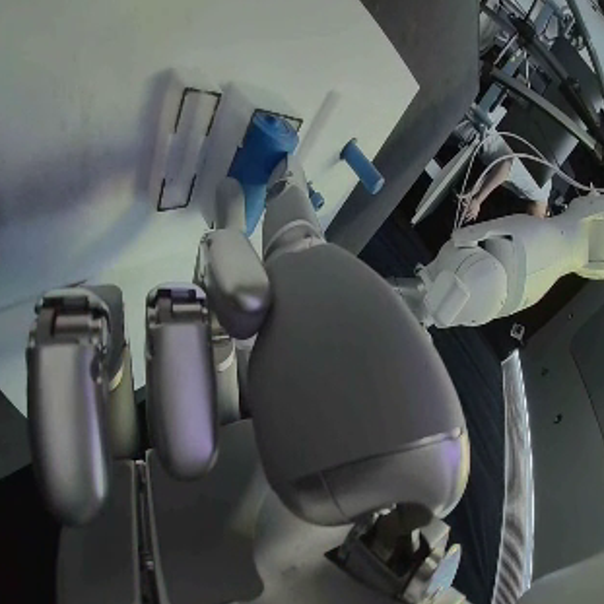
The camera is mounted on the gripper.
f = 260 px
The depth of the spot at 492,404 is 75.5 inches.
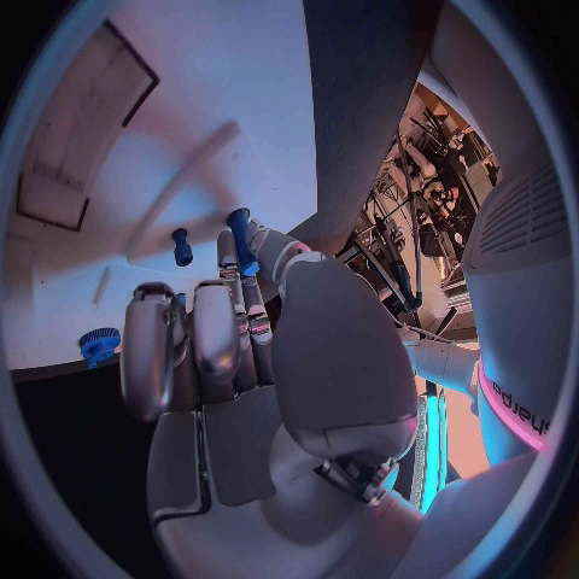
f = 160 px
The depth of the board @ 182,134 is 2.3 inches.
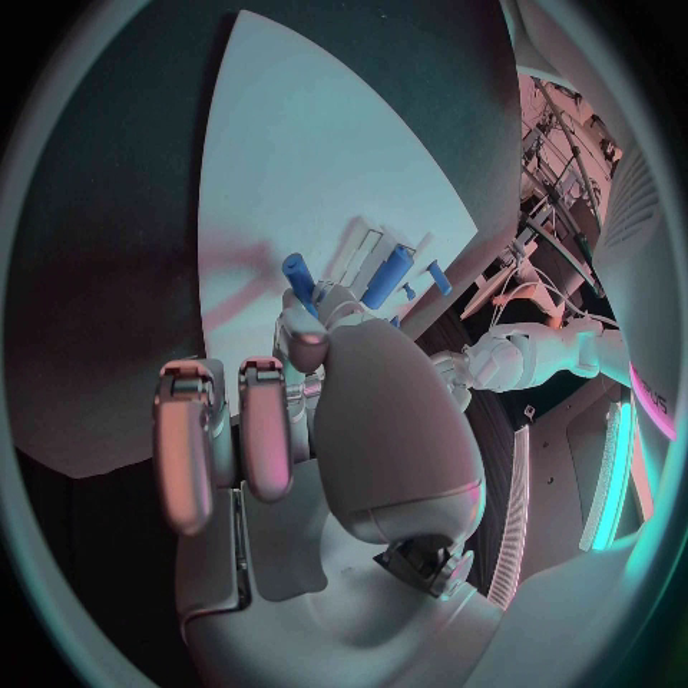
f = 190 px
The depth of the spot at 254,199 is 3.4 inches.
